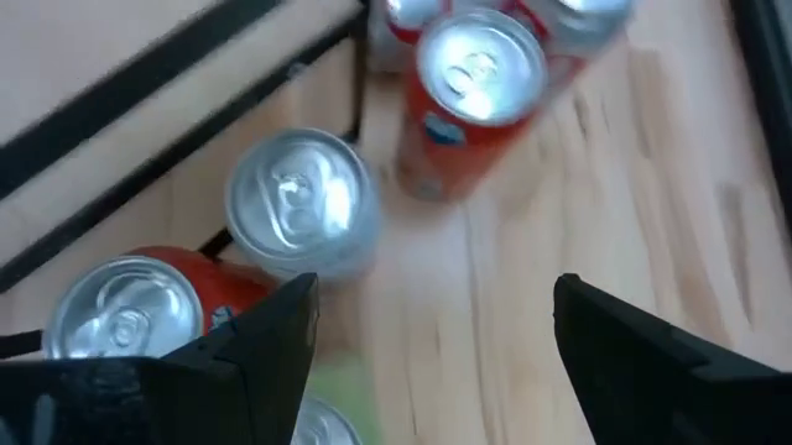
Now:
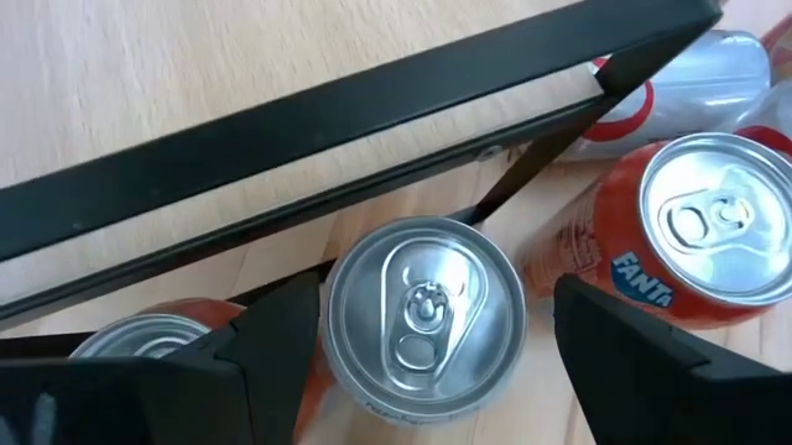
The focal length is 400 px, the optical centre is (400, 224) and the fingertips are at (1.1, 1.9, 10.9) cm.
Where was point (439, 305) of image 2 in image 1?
[303, 186]
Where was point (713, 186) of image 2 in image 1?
[465, 48]
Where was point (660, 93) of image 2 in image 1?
out of view
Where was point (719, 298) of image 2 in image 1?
[492, 121]
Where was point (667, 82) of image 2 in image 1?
out of view
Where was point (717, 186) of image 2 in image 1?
[467, 47]
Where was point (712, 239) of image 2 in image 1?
[473, 83]
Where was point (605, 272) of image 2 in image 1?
[423, 131]
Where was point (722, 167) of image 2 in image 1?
[467, 34]
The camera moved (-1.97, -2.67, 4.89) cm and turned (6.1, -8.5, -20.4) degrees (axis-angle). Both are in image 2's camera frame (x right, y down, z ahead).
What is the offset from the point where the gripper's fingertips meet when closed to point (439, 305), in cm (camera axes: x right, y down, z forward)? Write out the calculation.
In image 1: (303, 186)
Lens distortion: small
With the camera's turn undone = (303, 186) rotated by (-6.1, 8.5, 20.4) degrees = (375, 208)
Shift in y = 208 - 305 = -97 px
Pixels from centre = 208 - 224 = -16 px
Depth = (focal length * move down - pixels from centre * move ahead) / shift = (400 * (-2.67) - (-16) * 4.89) / (-97) = (-1068 - (-78.24)) / (-97) = -989.76 / (-97) = 10.2 cm
Right of the camera = (x - centre x) * depth / focal length = (439 - 400) * 10.2 / 400 = 1.0 cm
Down from the camera = (y - centre y) * depth / focal length = (305 - 224) * 10.2 / 400 = 2.1 cm
From the fingertips = (right, down, depth) - fingertips = (1.0, 2.1, 10.2) - (1.1, 1.9, 10.9) = (-0.1, 0.2, -0.7) cm
Would the fingertips close on that exact spot? yes
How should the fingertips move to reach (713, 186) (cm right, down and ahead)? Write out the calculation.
In image 1: (465, 48)
Lens distortion: small
With the camera's turn undone = (465, 48) rotated by (-6.1, 8.5, 20.4) degrees = (574, 133)
Shift in x = 574 - 713 = -139 px
Pixels from centre = 574 - 400 = 174 px
Depth = (focal length * move right - pixels from centre * move ahead) / shift = (400 * (-1.97) - 174 * 4.89) / (-139) = (-788 - 850.86) / (-139) = -1638.86 / (-139) = 11.8 cm
Right of the camera: about 9.4 cm
Down from the camera: about -1.2 cm
From the fingertips = (right, down, depth) - fingertips = (9.4, -1.2, 11.8) - (1.1, 1.9, 10.9) = (8.3, -3.1, 0.9) cm
Would the fingertips close on that exact spot? no
